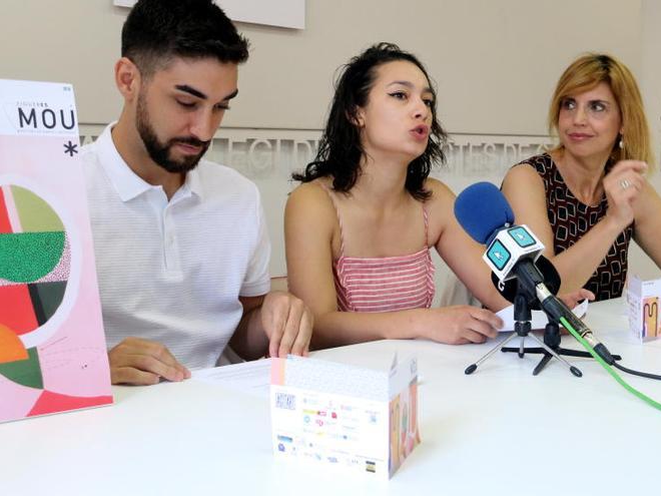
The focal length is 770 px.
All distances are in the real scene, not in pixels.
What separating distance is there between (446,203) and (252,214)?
594 mm

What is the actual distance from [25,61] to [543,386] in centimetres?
171

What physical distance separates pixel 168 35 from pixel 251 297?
0.57m

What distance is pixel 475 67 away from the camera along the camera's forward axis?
10.4ft

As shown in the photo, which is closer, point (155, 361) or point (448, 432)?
point (448, 432)

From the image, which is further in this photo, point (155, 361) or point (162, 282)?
point (162, 282)

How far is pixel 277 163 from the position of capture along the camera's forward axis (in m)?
2.67

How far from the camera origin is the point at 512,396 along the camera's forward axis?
3.49 feet

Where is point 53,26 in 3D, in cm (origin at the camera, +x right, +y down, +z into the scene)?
(-78, -62, 220)

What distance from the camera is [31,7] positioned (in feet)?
7.09

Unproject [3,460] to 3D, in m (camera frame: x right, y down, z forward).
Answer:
(-0.35, 0.23, 0.84)

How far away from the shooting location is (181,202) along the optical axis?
1547mm

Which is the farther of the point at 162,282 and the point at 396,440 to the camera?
the point at 162,282

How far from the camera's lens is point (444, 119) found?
3106mm

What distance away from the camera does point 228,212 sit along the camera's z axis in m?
1.62

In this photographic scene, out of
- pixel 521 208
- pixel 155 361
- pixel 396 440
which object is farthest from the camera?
pixel 521 208

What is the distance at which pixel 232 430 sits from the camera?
93 cm

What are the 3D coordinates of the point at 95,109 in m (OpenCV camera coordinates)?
(-0.69, -0.40, 2.28)

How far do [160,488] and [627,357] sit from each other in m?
0.84

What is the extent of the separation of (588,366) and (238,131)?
5.35ft

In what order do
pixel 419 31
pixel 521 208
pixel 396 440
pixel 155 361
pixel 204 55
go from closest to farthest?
pixel 396 440 < pixel 155 361 < pixel 204 55 < pixel 521 208 < pixel 419 31

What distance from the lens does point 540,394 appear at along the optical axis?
107 cm

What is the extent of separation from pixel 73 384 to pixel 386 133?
3.54 feet
